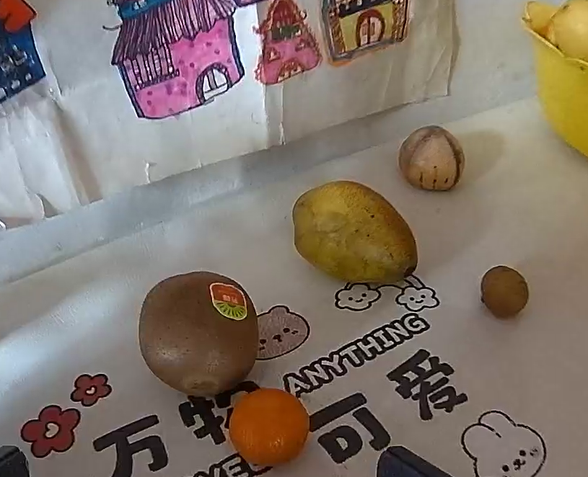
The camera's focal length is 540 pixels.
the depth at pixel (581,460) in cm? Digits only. 21.1
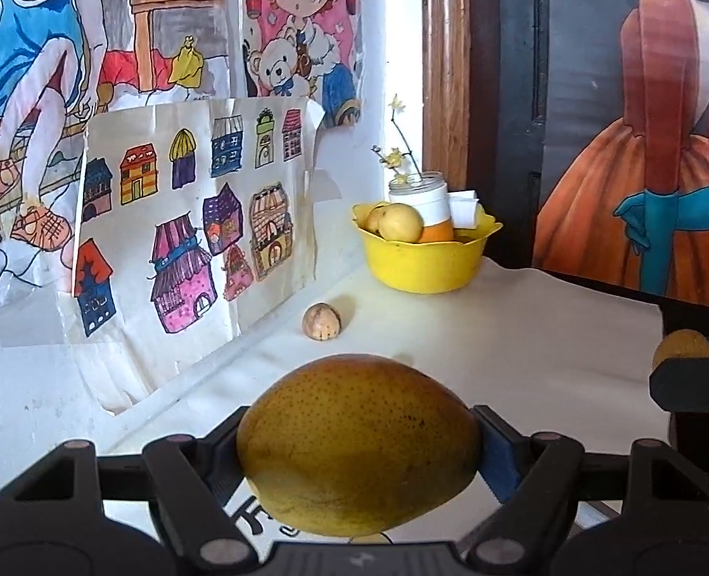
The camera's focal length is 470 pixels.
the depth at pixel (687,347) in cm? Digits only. 13.9
